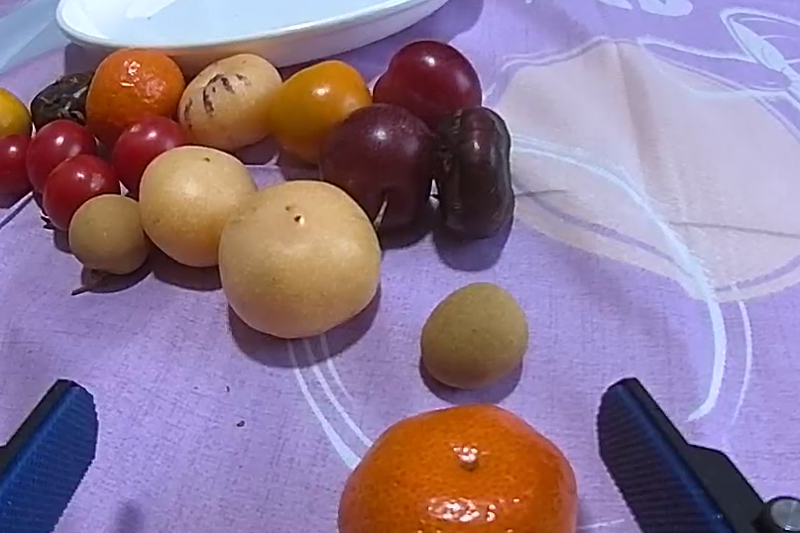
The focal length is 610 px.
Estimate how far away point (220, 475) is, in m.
0.147
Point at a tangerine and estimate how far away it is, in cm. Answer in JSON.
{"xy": [457, 513], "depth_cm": 9.5}
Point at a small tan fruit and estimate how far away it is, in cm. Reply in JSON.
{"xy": [475, 335], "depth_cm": 14.8}
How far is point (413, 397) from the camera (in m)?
0.158
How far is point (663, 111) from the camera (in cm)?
23.6
